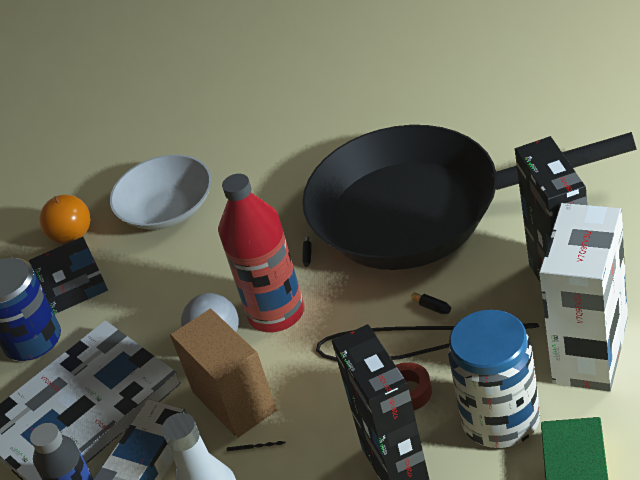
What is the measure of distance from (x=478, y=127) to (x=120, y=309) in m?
0.522

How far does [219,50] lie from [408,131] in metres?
0.412

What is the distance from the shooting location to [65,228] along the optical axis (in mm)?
1745

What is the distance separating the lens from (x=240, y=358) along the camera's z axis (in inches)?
56.70

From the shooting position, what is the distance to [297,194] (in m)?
1.766

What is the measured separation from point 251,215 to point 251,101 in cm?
46.7

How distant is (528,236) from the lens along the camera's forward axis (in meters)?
1.549

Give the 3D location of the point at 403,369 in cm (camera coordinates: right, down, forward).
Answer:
(9.1, 14.1, 149.2)

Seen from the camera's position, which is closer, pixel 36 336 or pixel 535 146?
pixel 535 146

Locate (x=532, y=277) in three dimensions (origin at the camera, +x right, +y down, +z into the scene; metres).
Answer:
(0.246, 0.043, 1.580)

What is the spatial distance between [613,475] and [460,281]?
0.325m

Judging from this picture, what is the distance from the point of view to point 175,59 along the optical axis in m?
2.040

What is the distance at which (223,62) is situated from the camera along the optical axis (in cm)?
201.1

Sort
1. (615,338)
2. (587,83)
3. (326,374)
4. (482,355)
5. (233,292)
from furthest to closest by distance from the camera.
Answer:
(587,83) > (233,292) > (326,374) > (615,338) > (482,355)

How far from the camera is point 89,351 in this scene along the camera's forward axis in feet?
5.262

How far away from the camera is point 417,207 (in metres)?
1.698

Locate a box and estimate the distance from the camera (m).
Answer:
(380, 406), 1.279 m

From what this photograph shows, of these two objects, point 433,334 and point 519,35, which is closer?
point 433,334
